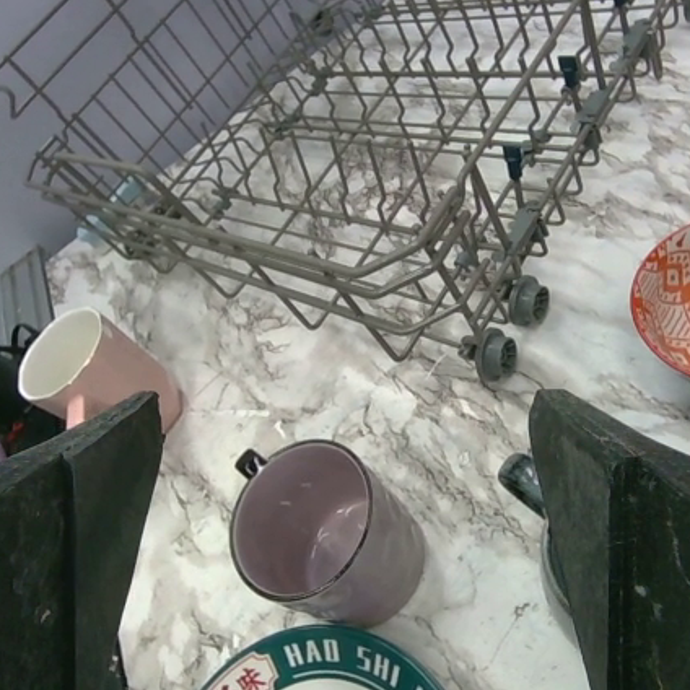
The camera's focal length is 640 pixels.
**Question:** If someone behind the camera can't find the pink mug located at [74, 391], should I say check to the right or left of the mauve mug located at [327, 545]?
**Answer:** left

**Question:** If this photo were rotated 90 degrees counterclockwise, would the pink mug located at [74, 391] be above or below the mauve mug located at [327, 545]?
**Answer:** below

